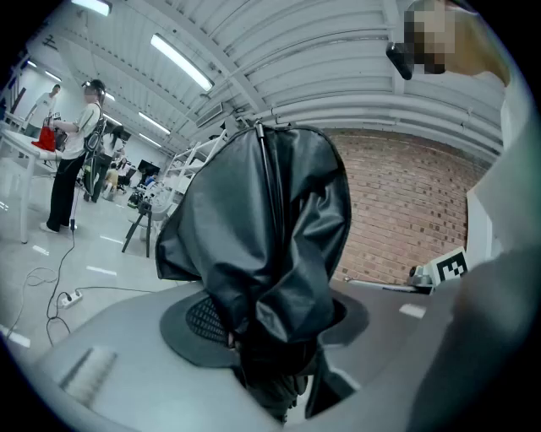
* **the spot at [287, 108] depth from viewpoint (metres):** 1.409
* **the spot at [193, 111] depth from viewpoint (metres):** 2.492
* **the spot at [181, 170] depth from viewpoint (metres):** 2.241
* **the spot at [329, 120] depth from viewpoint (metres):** 1.345
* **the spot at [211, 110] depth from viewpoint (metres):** 2.071
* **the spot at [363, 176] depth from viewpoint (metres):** 1.105
